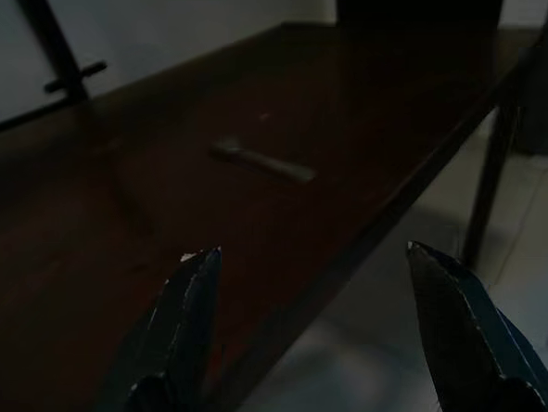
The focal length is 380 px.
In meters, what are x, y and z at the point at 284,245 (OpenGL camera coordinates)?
(0.008, -0.031, -0.301)

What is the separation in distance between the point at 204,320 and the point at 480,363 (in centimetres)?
6.0

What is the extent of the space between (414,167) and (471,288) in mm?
297

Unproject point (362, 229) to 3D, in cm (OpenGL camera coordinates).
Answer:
(7.0, -1.8, -30.3)

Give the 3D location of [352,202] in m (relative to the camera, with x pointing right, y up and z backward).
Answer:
(0.068, 0.003, -0.331)

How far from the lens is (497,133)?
78.5cm

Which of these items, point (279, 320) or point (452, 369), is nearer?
point (452, 369)

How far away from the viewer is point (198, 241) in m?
0.320

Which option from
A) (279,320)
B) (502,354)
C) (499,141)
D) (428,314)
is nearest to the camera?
(502,354)

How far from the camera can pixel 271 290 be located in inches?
10.53

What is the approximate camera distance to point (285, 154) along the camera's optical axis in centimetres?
41.6

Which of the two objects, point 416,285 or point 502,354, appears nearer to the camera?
point 502,354

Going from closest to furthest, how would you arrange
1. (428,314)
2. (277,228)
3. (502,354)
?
(502,354) → (428,314) → (277,228)

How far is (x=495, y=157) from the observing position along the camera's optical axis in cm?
82.4

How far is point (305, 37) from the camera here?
2.827ft

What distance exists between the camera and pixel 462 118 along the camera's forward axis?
0.425 m

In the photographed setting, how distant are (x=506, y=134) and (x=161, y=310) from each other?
0.886 m

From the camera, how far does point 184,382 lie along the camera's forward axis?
0.075 m

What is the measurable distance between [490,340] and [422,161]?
1.051 ft

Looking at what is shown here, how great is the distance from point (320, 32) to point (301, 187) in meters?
0.648

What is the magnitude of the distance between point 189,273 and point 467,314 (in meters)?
0.062

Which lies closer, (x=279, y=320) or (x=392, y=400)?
(x=279, y=320)

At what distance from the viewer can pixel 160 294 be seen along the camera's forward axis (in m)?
0.084
